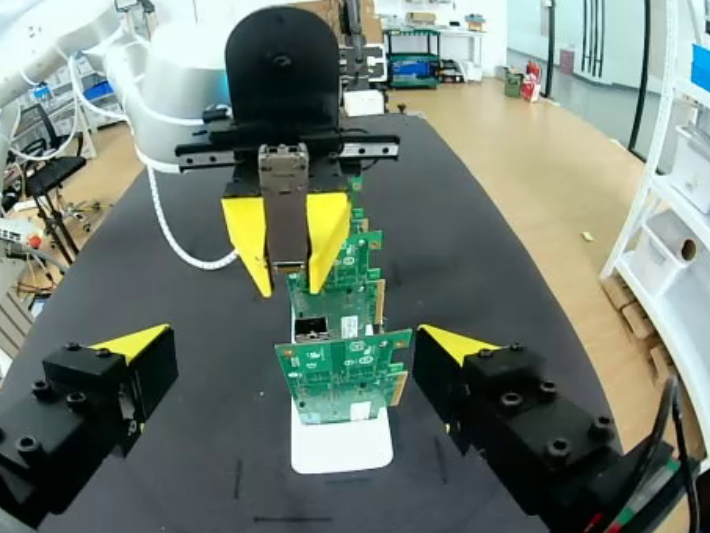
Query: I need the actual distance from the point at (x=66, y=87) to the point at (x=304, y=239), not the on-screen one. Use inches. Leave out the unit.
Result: 198.4
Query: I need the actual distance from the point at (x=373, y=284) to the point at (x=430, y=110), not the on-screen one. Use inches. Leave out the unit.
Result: 120.7
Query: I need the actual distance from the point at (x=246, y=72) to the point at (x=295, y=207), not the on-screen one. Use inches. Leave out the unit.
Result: 4.5
